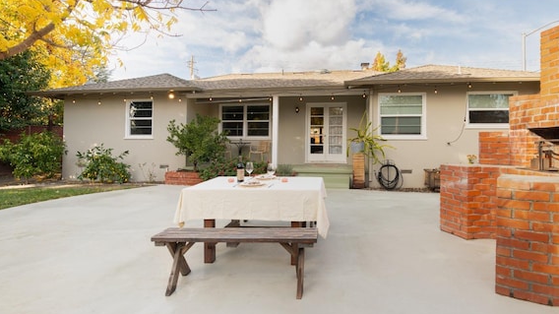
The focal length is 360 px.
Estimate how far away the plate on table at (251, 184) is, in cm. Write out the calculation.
Edges: (238, 184), (265, 184)
Physical size ≈ 27.2 cm
Size in pixels = 265 - 238 = 27 px
Depth = focal length × physical size / size in pixels = 360 × 27.2 / 27 = 362.7 cm
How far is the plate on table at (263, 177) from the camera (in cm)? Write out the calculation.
Edges: (253, 177), (276, 177)
Physical size ≈ 28.2 cm
Size in pixels = 276 - 253 = 23 px
Depth = focal length × physical size / size in pixels = 360 × 28.2 / 23 = 441.4 cm
